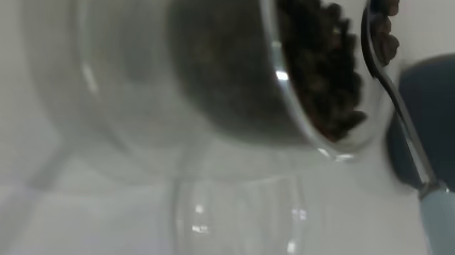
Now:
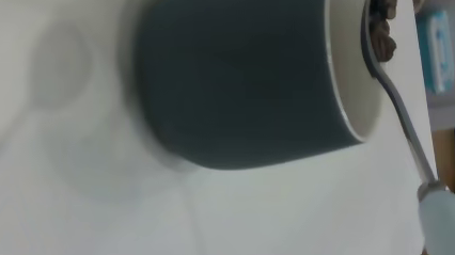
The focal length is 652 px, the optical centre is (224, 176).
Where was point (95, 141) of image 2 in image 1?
[360, 154]
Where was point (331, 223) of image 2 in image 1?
out of view
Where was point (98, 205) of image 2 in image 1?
[357, 195]
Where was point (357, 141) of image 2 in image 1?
out of view
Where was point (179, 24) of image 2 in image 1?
[427, 86]
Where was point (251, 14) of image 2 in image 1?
out of view
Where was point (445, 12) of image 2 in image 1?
out of view
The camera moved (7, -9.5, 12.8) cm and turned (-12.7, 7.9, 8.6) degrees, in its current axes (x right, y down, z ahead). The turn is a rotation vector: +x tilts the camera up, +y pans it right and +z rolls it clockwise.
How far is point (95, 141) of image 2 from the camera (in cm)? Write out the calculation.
Same point in image 1: (360, 154)
Lens distortion: small
Without the rotation = (360, 154) rotated by (12.7, -7.9, -8.6) degrees = (255, -6)
Disparity in x = 255 - 95 = 160 px
Pixels from centre = 255 - 224 = 31 px
Depth = (focal length * move right - pixels from centre * move ahead) / disparity = (652 * 7 - 31 * 12.8) / 160 = (4564 - 396.8) / 160 = 4167.2 / 160 = 26.0 cm
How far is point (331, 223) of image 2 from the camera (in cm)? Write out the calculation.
Same point in image 1: out of view, so can't triangulate
Depth by eye ≈ 48.6 cm
